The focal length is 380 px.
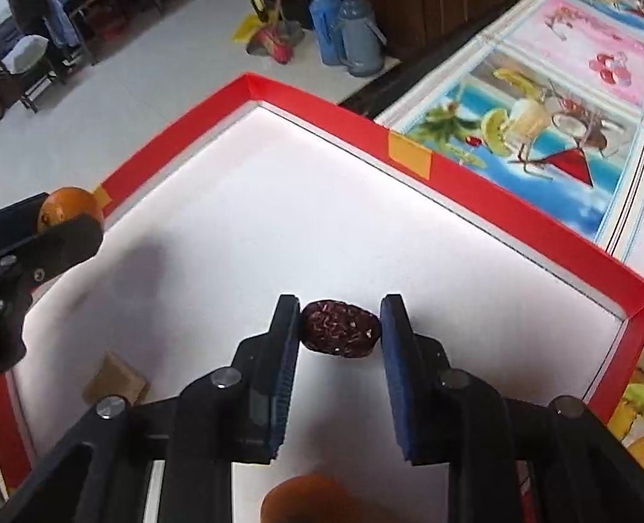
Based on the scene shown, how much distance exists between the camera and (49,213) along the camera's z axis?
13.8 centimetres

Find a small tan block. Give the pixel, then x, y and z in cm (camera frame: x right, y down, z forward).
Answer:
(115, 381), at (-8.5, 5.2, 13.8)

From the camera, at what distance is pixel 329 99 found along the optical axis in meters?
1.43

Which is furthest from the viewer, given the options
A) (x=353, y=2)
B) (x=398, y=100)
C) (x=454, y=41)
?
(x=353, y=2)

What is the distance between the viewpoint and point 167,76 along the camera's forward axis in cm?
191.6

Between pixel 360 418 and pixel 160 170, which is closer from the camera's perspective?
pixel 360 418

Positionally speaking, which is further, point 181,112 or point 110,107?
point 110,107

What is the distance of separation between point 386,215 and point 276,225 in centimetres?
5.3

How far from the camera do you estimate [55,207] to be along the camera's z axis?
0.453 feet

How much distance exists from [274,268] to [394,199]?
2.55 inches

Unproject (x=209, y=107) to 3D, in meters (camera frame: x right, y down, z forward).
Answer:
(-0.073, -0.097, 0.223)

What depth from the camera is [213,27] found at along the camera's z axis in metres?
2.17

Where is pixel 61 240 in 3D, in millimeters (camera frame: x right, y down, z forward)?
(-100, -5, 123)

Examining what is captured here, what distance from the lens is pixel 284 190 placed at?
7.76 inches

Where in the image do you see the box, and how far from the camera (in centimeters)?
[529, 213], 13.0 centimeters

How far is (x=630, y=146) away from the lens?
174 mm

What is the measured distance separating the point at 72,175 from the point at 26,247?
6.569ft

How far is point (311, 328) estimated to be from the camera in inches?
4.85

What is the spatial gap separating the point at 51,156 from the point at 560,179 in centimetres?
251.7
